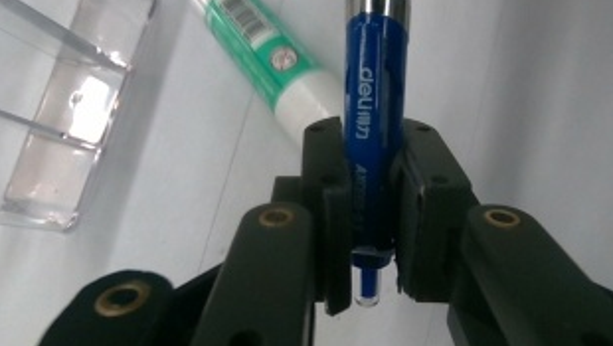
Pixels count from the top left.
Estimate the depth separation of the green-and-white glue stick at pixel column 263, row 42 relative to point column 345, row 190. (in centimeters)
7.4
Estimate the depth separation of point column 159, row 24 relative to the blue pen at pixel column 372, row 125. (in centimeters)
12.7
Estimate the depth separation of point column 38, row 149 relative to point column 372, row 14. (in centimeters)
14.5
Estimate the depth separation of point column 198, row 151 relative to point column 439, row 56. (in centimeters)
3.5
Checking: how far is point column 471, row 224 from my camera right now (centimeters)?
7.5
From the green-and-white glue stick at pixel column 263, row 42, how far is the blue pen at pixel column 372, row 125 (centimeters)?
7.9
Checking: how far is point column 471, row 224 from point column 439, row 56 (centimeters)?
9.8
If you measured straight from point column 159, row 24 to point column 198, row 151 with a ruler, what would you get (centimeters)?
7.5
